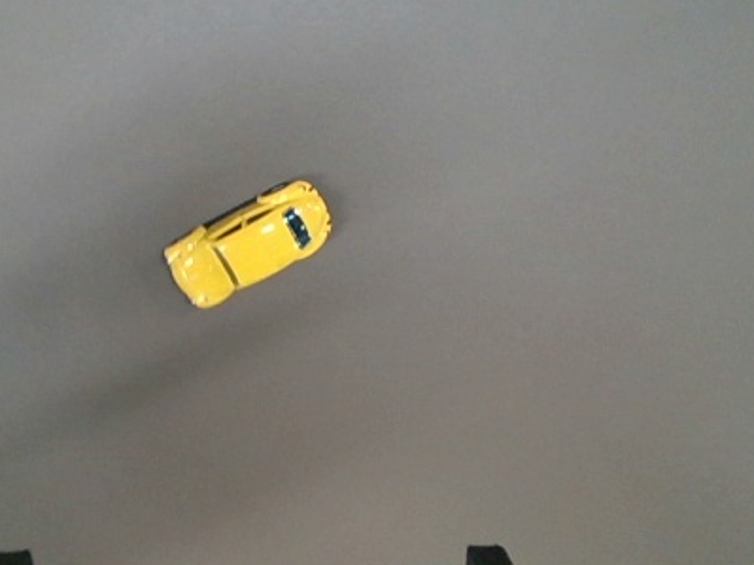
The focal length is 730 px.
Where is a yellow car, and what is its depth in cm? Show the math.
Pixel: (237, 250)
Opposite edges: (175, 282), (324, 203)
Apparent span = √((324 - 175)² + (282 - 203)²) = 169 px
Actual span ≈ 10.5 cm
Depth = focal length · actual span / apparent span = 730 · 10.5 / 169 = 45.4 cm
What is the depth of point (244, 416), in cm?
52.3
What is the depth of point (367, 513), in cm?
56.1
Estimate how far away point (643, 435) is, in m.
0.552
